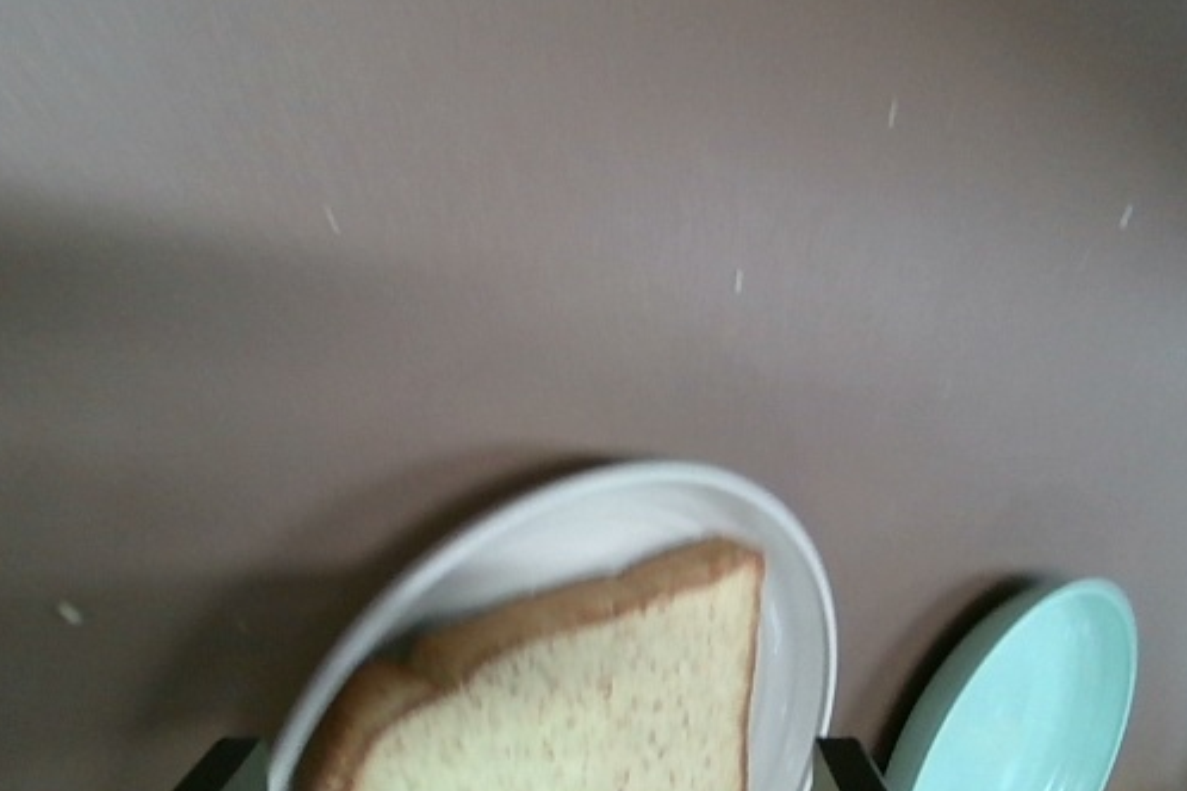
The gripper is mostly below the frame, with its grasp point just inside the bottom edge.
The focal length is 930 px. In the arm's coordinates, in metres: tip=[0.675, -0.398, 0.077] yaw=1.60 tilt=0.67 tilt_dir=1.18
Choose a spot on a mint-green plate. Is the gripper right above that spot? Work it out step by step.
Mint-green plate: at (1023, 730)
Going straight down, the gripper lands at: (360, 570)
Offset right in the picture ≈ 0.332 m
Offset up in the picture ≈ -0.205 m
Picture right, in the arm's axes = (cos(yaw), sin(yaw)) = (cos(1.60), sin(1.60)) = (-0.029, 1.000)
Picture up, in the arm's axes = (-sin(yaw), cos(yaw)) = (-1.000, -0.029)
Move = offset right × picture right + offset up × picture up = 0.332 × (-0.029, 1.000) + (-0.205) × (-1.000, -0.029) = (0.195, 0.338) m
Goal = tip + move = (0.675, -0.398) + (0.195, 0.338) = (0.870, -0.060) m
Distance to move = √(0.195² + 0.338²) = 0.390 m
Lined up (within 0.02 m)? 0.390 ≥ 0.02, so no
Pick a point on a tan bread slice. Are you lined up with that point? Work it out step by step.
Tan bread slice: at (547, 780)
Going straight down, the gripper lands at: (360, 570)
Offset right in the picture ≈ 0.042 m
Offset up in the picture ≈ -0.077 m
Picture right, in the arm's axes = (cos(yaw), sin(yaw)) = (cos(1.60), sin(1.60)) = (-0.029, 1.000)
Picture up, in the arm's axes = (-sin(yaw), cos(yaw)) = (-1.000, -0.029)
Move = offset right × picture right + offset up × picture up = 0.042 × (-0.029, 1.000) + (-0.077) × (-1.000, -0.029) = (0.076, 0.044) m
Goal = tip + move = (0.675, -0.398) + (0.076, 0.044) = (0.751, -0.354) m
Distance to move = √(0.076² + 0.044²) = 0.088 m
Lined up (within 0.02 m)? 0.088 ≥ 0.02, so no
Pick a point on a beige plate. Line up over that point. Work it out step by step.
Beige plate: at (790, 613)
Going straight down, the gripper lands at: (360, 570)
Offset right in the picture ≈ 0.141 m
Offset up in the picture ≈ -0.059 m
Picture right, in the arm's axes = (cos(yaw), sin(yaw)) = (cos(1.60), sin(1.60)) = (-0.029, 1.000)
Picture up, in the arm's axes = (-sin(yaw), cos(yaw)) = (-1.000, -0.029)
Move = offset right × picture right + offset up × picture up = 0.141 × (-0.029, 1.000) + (-0.059) × (-1.000, -0.029) = (0.055, 0.143) m
Goal = tip + move = (0.675, -0.398) + (0.055, 0.143) = (0.730, -0.255) m
Distance to move = √(0.055² + 0.143²) = 0.153 m
Lined up before moving (within 0.02 m)? 0.153 ≥ 0.02, so no
